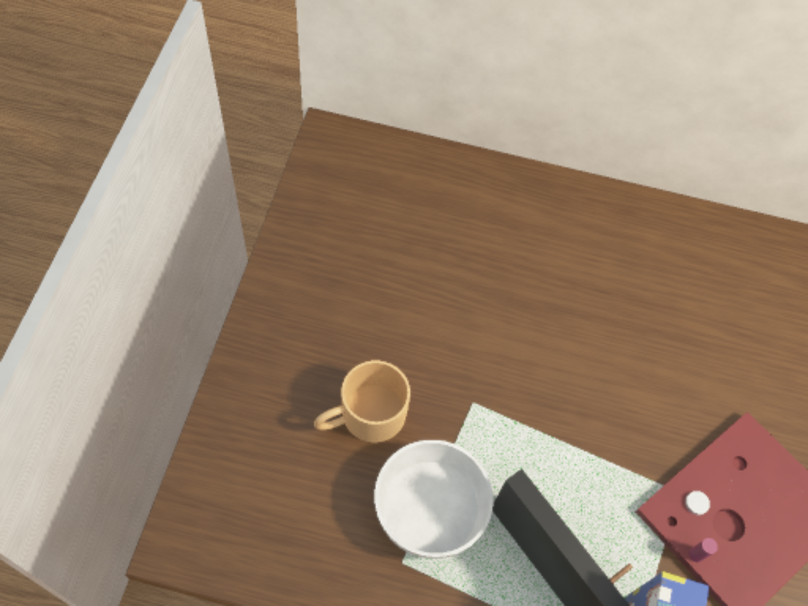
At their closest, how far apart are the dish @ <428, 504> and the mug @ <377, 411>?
0.033 metres

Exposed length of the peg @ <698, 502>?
0.007 metres

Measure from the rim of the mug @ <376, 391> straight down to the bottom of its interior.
0.068 metres

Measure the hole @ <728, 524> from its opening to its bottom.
0.012 metres

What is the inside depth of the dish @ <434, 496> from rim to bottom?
0.047 metres

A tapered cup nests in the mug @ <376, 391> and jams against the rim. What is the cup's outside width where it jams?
0.081 metres

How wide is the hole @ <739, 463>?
0.020 metres

